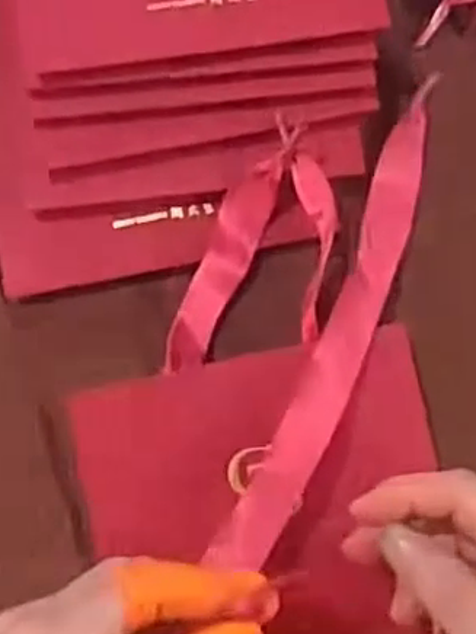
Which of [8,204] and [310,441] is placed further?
[8,204]

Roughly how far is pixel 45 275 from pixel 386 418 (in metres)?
0.152

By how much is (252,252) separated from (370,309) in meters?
0.055

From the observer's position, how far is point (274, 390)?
370 mm

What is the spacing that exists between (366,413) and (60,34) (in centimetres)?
19.3

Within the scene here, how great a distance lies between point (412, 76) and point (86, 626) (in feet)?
0.857

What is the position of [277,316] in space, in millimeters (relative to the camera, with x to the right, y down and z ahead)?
(17, 0, 391)

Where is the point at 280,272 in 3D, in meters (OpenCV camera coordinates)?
(0.018, -0.019, 0.390)

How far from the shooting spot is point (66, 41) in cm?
37.3

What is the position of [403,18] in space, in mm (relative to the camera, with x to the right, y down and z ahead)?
(73, -131, 399)

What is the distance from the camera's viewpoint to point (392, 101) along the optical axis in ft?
1.291

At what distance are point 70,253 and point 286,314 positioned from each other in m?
0.092

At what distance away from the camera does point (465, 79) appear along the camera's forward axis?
0.395 m

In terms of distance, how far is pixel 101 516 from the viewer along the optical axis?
368 mm

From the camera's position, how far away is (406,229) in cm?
38.4

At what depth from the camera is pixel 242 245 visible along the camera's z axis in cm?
38.0

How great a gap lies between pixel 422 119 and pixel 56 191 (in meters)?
0.157

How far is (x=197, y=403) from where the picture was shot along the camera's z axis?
0.371 metres

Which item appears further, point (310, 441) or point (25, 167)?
point (25, 167)

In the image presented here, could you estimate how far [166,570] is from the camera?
280mm
